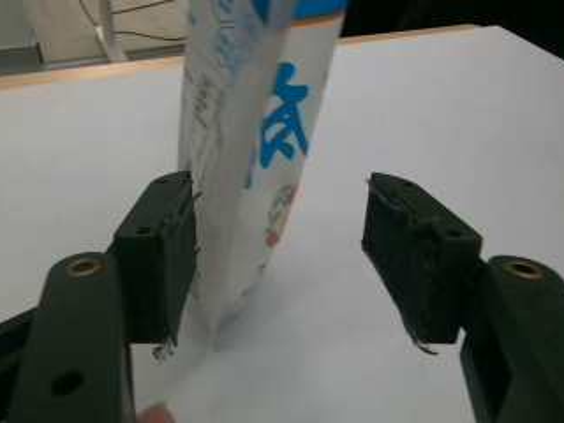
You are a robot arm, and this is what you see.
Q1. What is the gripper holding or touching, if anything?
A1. It doesn't appear to be gripping anything, though a white package is close to the left jaw.

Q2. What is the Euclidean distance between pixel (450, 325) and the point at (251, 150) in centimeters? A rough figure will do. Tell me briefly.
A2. About 7 centimeters.

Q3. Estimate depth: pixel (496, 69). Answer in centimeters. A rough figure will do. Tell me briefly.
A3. Approximately 48 centimeters.

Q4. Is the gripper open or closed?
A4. It is open.

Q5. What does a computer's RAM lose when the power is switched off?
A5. The data stored in it.

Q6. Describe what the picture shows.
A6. A black two-jawed gripper is over a white table, with a white package with blue writing standing between and behind its jaws.

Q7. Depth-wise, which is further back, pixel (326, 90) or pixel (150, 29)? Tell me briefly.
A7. Looks like pixel (150, 29).

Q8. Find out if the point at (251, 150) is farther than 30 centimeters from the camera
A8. no

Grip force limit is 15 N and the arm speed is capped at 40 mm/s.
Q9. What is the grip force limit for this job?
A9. 15 N

